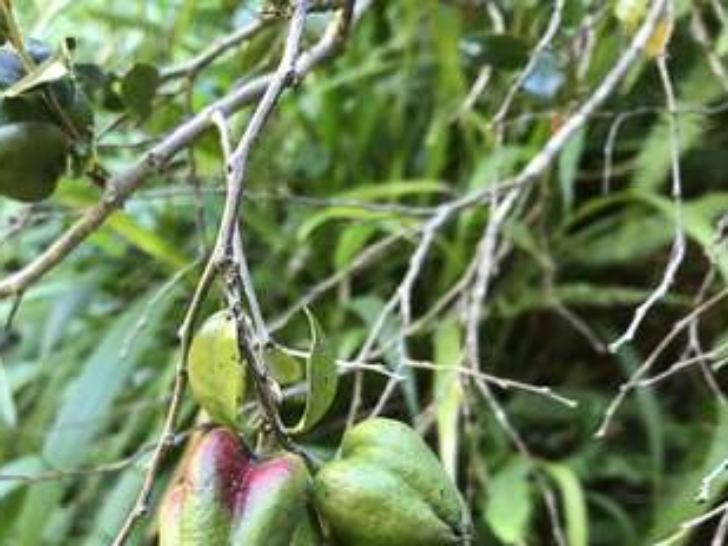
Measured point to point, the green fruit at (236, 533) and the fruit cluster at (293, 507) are 10 millimeters apart.
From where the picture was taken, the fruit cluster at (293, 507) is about 319 millimeters away.
